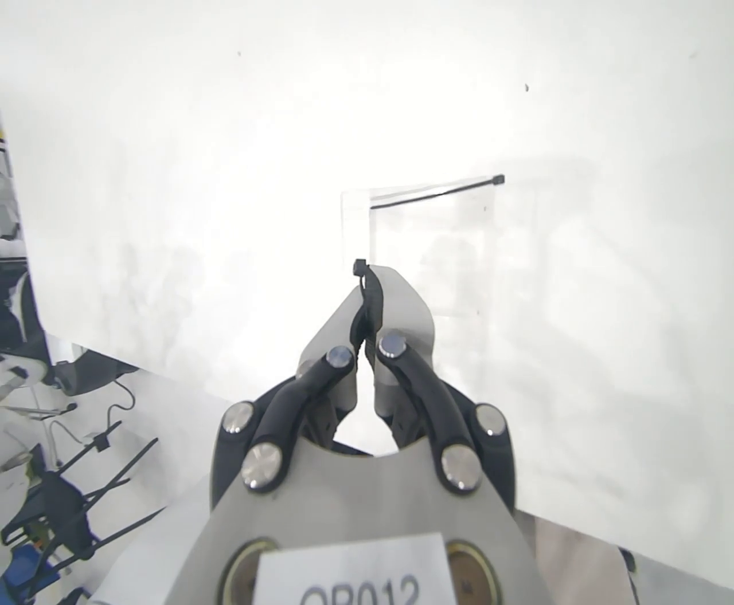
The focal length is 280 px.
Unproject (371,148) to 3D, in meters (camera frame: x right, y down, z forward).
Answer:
(0.001, -0.108, 0.198)

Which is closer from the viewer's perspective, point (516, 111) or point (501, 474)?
point (501, 474)

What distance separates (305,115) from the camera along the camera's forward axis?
0.217 m

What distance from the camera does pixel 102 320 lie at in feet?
1.337

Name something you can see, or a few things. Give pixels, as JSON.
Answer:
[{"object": "clear plate", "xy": [458, 268]}]

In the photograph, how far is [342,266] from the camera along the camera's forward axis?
22.2 cm

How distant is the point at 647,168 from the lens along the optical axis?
139 mm

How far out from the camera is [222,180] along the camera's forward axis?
26.5 centimetres

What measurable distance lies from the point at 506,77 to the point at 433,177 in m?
0.068

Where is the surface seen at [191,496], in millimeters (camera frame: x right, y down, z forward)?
(-283, 328, 399)

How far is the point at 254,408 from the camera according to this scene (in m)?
0.068

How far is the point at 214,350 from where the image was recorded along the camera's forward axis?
12.07 inches

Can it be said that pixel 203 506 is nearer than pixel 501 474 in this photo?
No

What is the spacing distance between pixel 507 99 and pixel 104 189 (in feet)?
1.603

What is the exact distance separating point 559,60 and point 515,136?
42 mm

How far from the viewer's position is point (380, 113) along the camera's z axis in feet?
0.631

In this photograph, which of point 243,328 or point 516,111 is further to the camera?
point 243,328

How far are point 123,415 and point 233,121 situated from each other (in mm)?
2626
